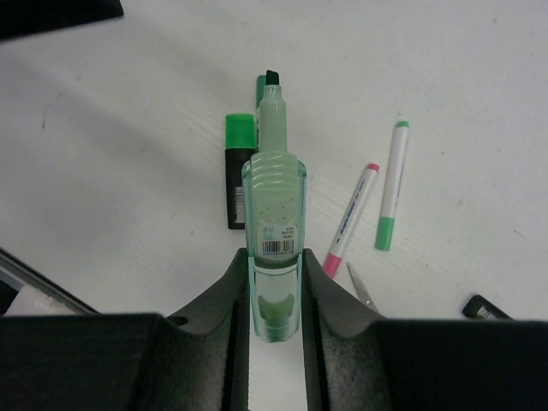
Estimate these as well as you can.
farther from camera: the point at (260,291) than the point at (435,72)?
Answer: no
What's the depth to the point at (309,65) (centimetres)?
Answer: 32.4 cm
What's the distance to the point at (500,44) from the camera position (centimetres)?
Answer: 33.1 cm
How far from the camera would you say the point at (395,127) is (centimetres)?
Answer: 32.2 cm
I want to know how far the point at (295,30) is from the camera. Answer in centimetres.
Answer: 32.6 cm
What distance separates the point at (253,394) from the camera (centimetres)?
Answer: 30.3 cm
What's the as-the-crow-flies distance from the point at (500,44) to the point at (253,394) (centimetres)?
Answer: 41.2 cm
